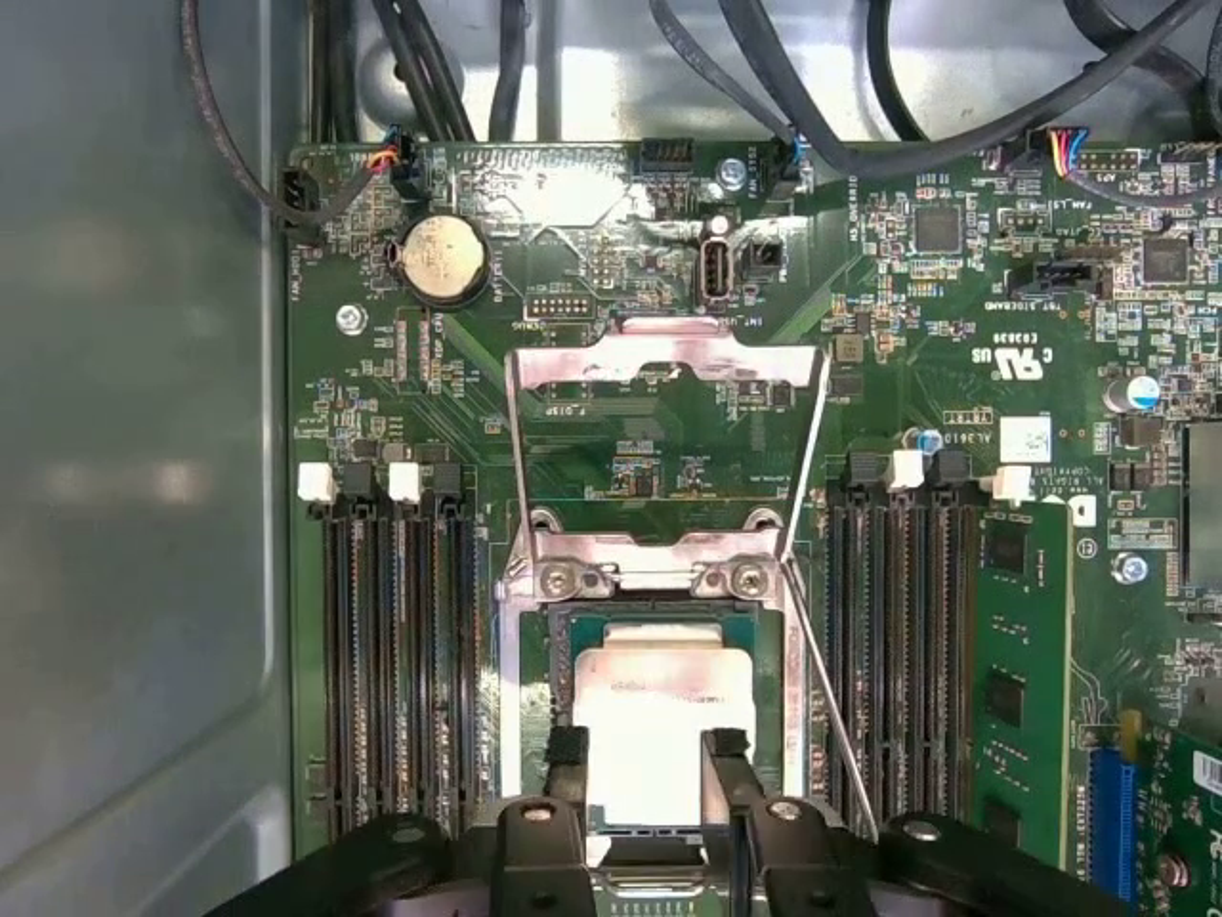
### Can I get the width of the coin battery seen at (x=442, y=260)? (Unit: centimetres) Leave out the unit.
2.2

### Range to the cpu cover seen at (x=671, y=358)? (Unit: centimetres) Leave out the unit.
18.2

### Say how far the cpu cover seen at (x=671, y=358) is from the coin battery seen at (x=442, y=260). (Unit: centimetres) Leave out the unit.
6.0

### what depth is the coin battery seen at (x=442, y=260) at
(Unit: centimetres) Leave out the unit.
18.2

